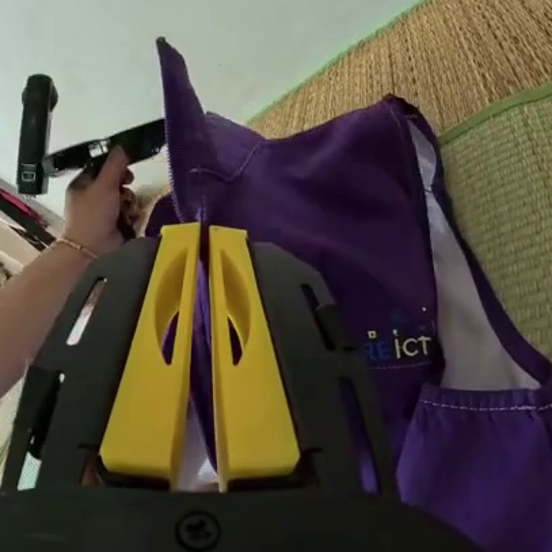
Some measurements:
camera-to-spot at pixel (68, 526) distance: 4.3 centimeters
greater camera distance (the spot at pixel (269, 94), the spot at pixel (522, 246)): The spot at pixel (269, 94)
the spot at pixel (457, 354) camera range: 20.7 centimeters
the spot at pixel (309, 18) camera range: 47.1 centimeters
measured distance the spot at pixel (269, 94) to the spot at pixel (68, 526): 66.8 centimeters
